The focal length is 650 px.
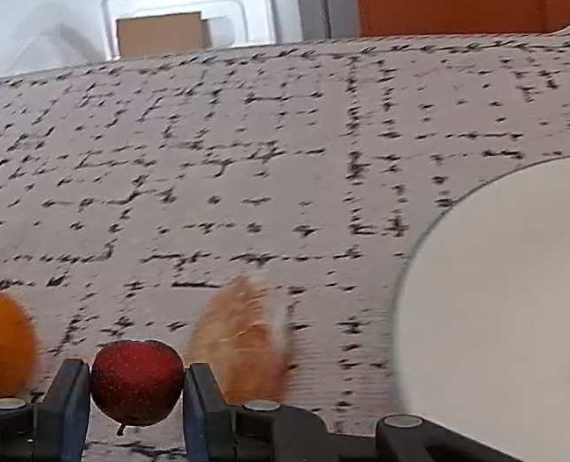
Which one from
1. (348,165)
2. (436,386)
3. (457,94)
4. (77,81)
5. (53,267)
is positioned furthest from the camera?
(77,81)

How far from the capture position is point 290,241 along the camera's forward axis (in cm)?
28.5

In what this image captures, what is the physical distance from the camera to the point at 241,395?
0.643ft

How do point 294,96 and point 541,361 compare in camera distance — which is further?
point 294,96

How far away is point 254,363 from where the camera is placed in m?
0.20

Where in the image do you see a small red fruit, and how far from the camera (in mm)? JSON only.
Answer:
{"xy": [136, 380], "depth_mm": 119}

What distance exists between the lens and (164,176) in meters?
0.34

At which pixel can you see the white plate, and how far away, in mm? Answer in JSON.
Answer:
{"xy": [518, 238], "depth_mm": 229}

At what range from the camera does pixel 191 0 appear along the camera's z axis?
1650mm

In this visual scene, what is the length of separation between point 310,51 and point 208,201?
0.22m

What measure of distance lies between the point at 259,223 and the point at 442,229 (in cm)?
10.2

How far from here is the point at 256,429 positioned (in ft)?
0.32

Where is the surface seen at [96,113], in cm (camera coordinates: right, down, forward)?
(-12.8, -8.1, 43.2)

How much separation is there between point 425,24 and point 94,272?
0.50m

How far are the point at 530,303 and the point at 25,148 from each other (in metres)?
0.32

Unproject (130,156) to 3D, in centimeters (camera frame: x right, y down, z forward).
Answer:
(-8.6, -4.2, 36.1)

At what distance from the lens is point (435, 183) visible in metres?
0.31

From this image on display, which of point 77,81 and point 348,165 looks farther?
point 77,81

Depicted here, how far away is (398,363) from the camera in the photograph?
6.61 inches
